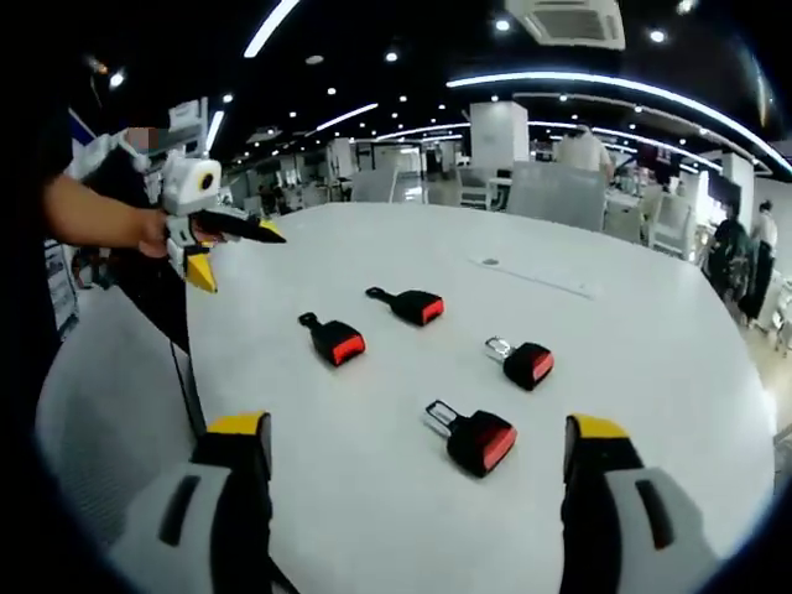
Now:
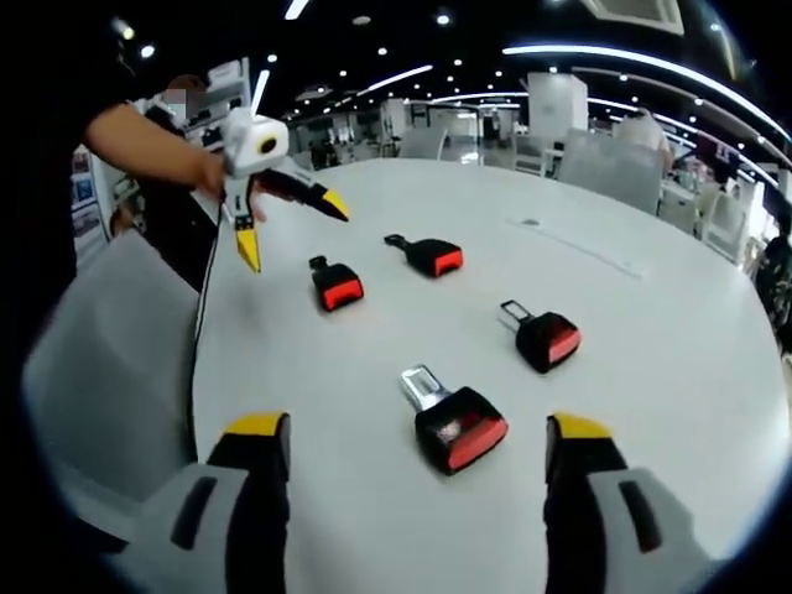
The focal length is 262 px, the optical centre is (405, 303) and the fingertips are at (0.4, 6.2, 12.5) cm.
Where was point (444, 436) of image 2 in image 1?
[475, 445]
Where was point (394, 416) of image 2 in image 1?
[424, 443]
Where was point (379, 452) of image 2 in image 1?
[421, 472]
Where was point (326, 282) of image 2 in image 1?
[331, 341]
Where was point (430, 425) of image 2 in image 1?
[459, 441]
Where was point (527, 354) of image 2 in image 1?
[514, 378]
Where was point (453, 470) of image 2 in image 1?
[485, 472]
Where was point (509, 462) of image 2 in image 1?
[518, 466]
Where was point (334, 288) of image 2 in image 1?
[340, 346]
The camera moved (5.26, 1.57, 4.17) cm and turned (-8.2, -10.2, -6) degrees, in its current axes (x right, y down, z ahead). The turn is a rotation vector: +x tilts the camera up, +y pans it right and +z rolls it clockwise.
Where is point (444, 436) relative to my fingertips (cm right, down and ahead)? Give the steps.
Match in image 1: (475, 445)
Lens distortion: too large to triangulate
Depth ≈ 13.6 cm
Right of the camera ≈ 2.3 cm
Down from the camera ≈ 7.6 cm
From the fingertips = (right, down, depth) − fingertips = (2.3, 7.6, 13.6) − (0.4, 6.2, 12.5) = (1.9, 1.4, 1.1) cm
Is that point where the fingertips would close? maybe
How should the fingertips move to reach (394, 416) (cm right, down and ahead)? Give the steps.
Match in image 1: (424, 443)
Lens distortion: small
Corrected for the turn = (424, 443) rotated by (8.2, 10.2, 6) degrees = (457, 404)
Shift in x = 457 − 394 = 63 px
Pixels from centre = 457 − 405 = 52 px
Depth = (focal length × move right − pixels from centre × move ahead) ÷ shift = (262 × 5.26 − 52 × 4.17) ÷ 63 = (1378.12 − 216.84) ÷ 63 = 1161.28 ÷ 63 = 18.4 cm
Right of the camera ≈ -0.8 cm
Down from the camera ≈ 8.5 cm
From the fingertips = (right, down, depth) − fingertips = (-0.8, 8.5, 18.4) − (0.4, 6.2, 12.5) = (-1.2, 2.3, 5.9) cm
Is that point where the fingertips would close? no
